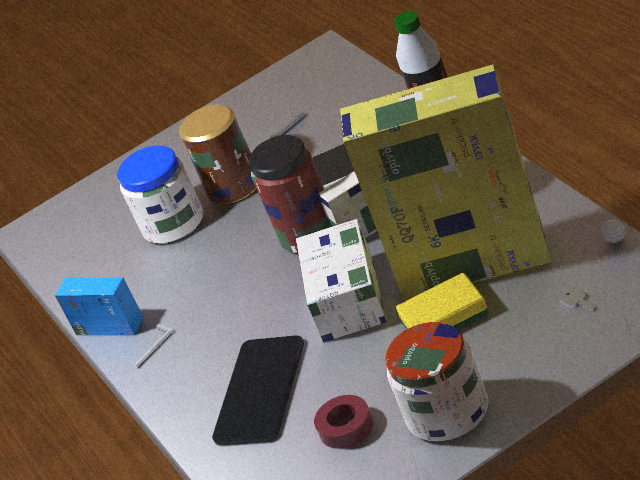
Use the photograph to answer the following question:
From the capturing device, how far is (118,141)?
399.9 centimetres

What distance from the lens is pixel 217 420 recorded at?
191.8 cm

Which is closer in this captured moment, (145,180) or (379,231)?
(379,231)

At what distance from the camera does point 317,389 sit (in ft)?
6.294

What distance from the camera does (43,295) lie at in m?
2.213

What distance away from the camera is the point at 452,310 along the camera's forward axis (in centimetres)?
191.1

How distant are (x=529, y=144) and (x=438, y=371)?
1822 millimetres

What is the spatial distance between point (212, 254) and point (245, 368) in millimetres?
240

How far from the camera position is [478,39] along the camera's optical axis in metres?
3.857

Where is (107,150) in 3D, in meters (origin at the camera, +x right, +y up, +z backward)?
(-0.484, 0.204, -3.984)

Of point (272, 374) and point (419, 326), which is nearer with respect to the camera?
point (419, 326)

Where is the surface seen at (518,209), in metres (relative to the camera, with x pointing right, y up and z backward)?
(0.217, 0.033, -1.911)

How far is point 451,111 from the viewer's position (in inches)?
71.98

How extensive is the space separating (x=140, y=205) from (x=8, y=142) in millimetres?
2049

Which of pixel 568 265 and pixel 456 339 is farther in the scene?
pixel 568 265

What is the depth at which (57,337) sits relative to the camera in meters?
3.505

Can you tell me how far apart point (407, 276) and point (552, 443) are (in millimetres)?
994
